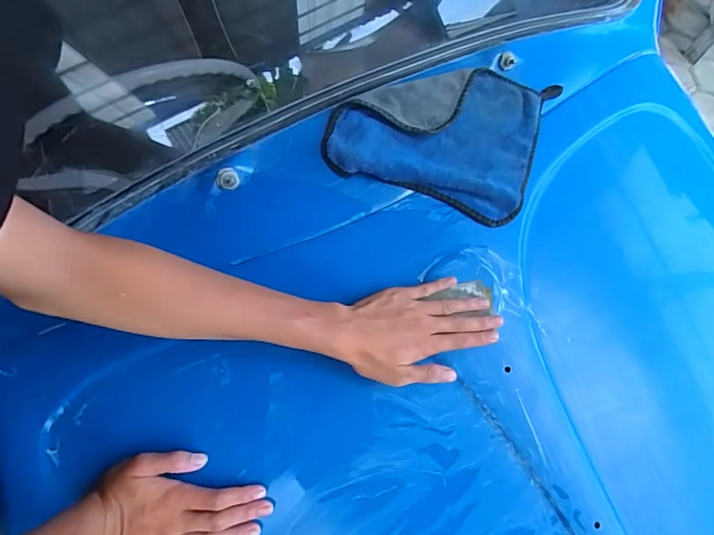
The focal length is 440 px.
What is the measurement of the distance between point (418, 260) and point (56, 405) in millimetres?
417

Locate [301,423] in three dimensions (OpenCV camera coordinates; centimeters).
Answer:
(-5.8, 16.6, 47.5)

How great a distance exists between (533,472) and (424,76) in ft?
1.612

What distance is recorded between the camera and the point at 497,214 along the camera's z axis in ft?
1.711

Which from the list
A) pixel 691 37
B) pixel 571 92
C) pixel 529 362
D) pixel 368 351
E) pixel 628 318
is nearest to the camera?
pixel 368 351

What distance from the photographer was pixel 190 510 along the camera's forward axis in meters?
0.442

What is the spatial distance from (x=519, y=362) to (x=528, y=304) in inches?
2.70

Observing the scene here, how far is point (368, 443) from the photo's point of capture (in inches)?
18.43

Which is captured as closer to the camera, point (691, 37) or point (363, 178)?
point (363, 178)

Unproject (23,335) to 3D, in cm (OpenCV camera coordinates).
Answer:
(-35.7, 7.3, 49.7)

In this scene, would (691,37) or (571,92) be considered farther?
(691,37)

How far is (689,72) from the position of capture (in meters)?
1.734

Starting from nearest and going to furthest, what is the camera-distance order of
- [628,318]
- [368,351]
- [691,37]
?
[368,351] < [628,318] < [691,37]

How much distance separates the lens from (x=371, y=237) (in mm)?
515

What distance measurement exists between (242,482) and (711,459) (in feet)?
1.732

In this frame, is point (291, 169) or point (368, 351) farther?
point (291, 169)

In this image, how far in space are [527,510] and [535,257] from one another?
28.1 cm

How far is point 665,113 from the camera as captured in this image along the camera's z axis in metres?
0.632

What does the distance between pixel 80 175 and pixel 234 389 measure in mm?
418

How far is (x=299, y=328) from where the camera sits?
16.38 inches

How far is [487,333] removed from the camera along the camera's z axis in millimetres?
479

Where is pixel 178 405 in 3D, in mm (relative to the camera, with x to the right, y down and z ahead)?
(-187, 146, 479)

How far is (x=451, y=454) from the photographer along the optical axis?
1.529 ft
